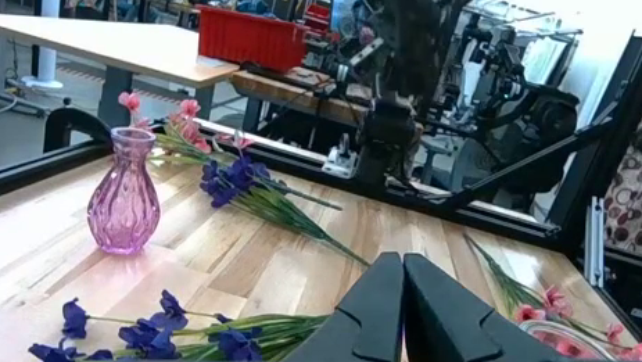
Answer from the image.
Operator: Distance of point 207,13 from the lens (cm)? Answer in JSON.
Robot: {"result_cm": 201.8}
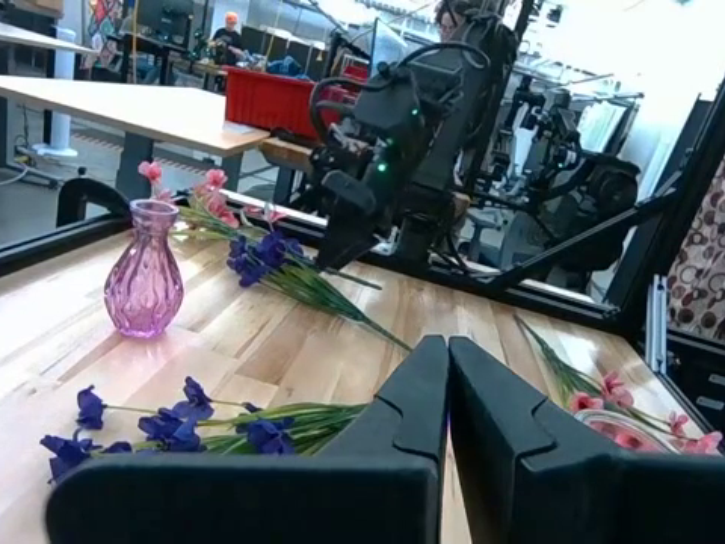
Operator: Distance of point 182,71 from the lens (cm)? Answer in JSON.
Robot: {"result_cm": 463.4}
